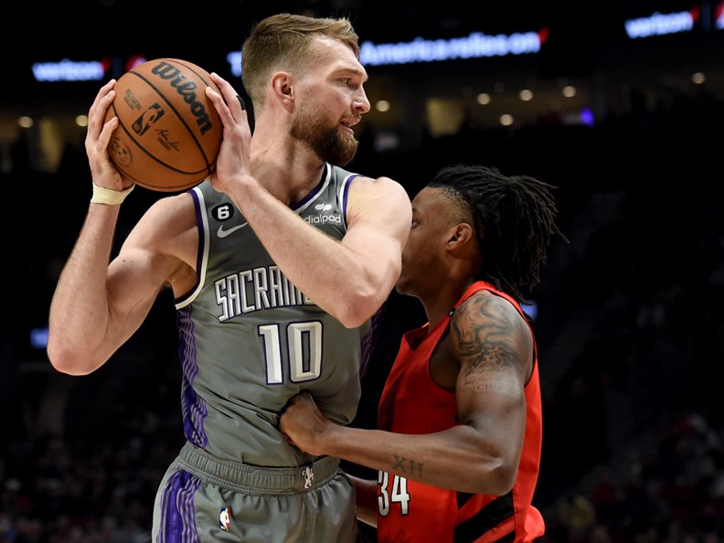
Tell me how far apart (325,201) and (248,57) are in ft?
1.64

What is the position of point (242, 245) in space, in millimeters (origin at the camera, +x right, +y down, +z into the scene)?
(-318, -69, 2996)

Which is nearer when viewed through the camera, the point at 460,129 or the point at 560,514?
the point at 560,514

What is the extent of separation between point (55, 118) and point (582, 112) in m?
12.2

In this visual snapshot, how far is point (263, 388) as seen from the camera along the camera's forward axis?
301 centimetres

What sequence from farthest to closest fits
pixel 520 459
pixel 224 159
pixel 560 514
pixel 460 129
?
pixel 460 129 > pixel 560 514 > pixel 520 459 > pixel 224 159

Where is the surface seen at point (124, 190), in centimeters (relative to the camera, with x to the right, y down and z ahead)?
(-60, -20, 283)

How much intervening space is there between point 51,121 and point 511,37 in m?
11.2

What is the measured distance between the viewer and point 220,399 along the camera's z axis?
3.08 metres

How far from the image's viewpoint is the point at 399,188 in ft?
10.2

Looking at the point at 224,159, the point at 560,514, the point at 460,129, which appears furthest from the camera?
the point at 460,129

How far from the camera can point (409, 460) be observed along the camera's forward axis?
3.00m

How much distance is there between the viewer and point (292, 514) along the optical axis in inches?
120

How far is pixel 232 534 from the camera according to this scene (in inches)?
118

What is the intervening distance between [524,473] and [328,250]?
1112 millimetres

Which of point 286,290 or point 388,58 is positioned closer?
point 286,290

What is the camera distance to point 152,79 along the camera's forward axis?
2751 mm

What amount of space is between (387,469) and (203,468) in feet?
1.68

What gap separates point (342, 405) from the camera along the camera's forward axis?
3.18 m

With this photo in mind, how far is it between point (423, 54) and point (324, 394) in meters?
20.2

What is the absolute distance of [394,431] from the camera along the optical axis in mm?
3424

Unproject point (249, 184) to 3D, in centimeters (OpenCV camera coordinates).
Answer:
(-27, -21, 271)

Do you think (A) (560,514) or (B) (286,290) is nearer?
(B) (286,290)
